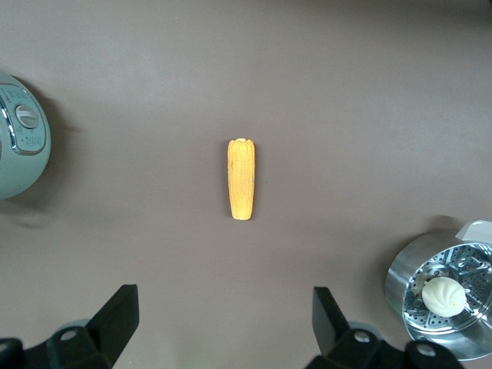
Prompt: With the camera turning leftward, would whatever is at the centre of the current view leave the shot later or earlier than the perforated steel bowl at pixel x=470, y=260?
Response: later

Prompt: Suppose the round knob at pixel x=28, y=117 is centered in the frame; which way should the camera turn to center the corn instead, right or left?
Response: right

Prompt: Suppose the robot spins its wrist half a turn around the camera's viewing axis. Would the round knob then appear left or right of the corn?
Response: right

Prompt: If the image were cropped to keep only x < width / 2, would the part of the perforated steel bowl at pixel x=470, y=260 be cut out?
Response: yes

